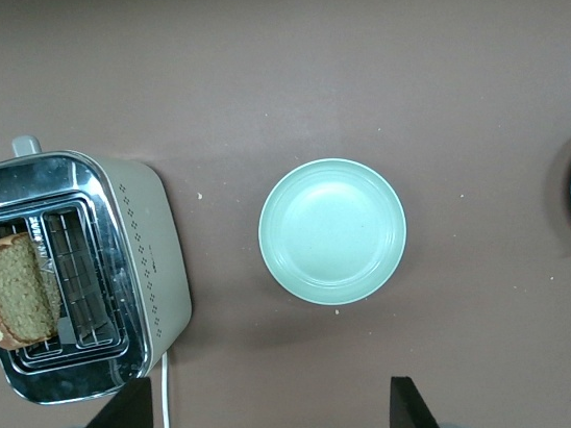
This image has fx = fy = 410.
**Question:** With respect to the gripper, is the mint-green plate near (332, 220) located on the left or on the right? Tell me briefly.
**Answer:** Right, no doubt.

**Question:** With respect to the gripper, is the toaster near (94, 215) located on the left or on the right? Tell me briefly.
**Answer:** Left, no doubt.

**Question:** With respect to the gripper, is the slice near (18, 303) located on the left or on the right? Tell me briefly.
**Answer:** Left, no doubt.

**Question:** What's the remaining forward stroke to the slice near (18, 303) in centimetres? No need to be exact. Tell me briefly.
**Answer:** Still 20cm.

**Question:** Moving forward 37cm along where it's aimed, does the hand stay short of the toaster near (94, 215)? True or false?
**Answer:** False.

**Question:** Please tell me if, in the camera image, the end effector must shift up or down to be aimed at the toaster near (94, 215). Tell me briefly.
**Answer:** Up in the wrist-cam view.

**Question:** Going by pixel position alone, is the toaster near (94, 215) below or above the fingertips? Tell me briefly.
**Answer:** The toaster near (94, 215) appears above the fingertips in the photo.

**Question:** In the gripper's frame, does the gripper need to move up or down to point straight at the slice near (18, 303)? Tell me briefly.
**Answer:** It's down.

